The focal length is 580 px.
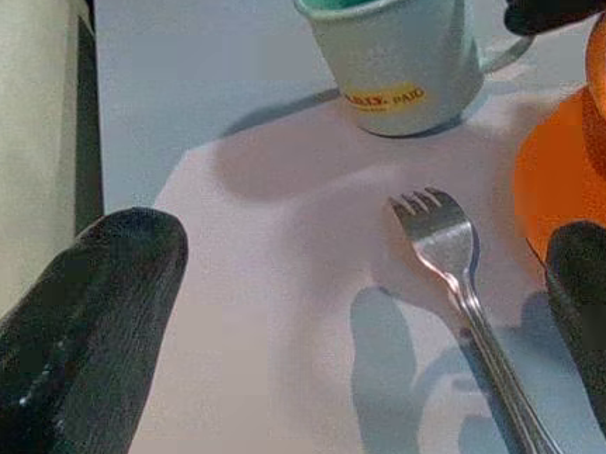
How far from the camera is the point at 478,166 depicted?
0.892 ft

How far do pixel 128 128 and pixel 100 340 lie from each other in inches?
12.85

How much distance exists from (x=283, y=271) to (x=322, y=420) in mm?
73

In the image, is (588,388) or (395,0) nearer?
(588,388)

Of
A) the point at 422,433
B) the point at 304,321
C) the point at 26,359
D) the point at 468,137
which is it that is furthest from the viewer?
the point at 468,137

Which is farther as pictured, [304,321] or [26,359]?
[304,321]

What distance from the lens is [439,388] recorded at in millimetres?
202

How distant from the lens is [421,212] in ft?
0.81

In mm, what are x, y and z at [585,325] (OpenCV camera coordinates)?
(44, 15, 88)

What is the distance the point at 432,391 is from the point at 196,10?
1.281ft

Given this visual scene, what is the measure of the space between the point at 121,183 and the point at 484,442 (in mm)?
240

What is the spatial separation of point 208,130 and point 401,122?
0.409 ft

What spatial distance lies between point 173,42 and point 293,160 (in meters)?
0.20

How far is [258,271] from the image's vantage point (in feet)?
0.86

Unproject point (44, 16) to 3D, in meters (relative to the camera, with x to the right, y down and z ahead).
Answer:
(-0.225, -0.183, 0.489)

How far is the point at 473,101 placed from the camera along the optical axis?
1.006 feet

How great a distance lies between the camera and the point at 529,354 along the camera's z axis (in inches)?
7.90

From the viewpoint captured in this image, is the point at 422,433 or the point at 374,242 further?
the point at 374,242

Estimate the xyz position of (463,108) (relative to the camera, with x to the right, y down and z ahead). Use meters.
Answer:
(0.082, -0.060, 0.285)

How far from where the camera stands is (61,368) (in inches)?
2.46

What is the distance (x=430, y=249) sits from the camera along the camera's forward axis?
0.767ft

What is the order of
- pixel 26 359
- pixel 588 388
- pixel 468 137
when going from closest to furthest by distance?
pixel 26 359 → pixel 588 388 → pixel 468 137

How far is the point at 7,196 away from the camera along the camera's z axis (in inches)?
11.46
